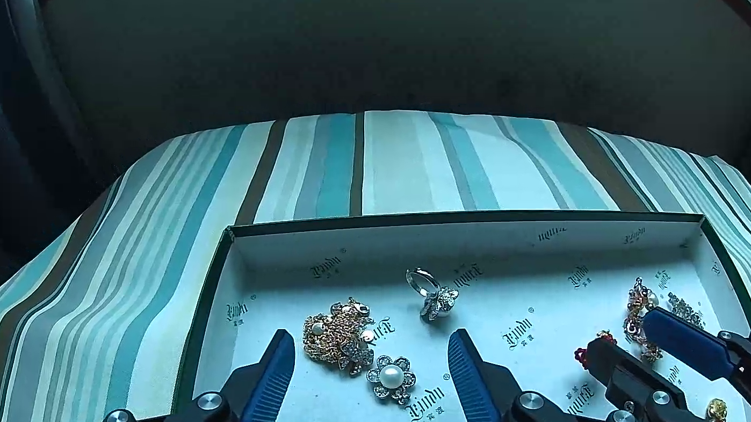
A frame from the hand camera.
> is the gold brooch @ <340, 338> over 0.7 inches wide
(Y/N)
Y
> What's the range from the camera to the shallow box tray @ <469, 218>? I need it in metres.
0.160 metres
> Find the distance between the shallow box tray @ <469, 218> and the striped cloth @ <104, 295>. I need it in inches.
10.4 inches
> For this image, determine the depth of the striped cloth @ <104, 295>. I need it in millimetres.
193 millimetres
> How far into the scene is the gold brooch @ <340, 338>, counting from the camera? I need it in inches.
5.8 inches
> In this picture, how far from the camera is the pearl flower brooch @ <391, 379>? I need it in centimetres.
13.7 centimetres
